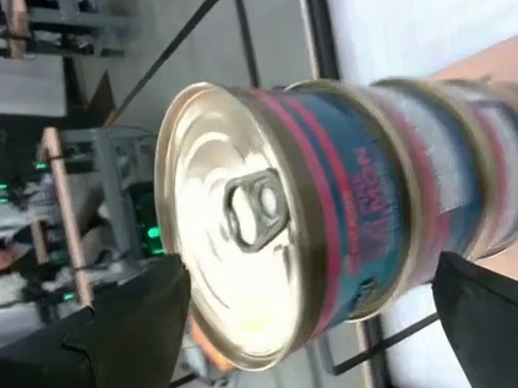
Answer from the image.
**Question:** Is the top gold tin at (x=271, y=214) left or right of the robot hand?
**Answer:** left

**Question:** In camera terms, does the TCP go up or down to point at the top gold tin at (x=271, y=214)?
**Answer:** up

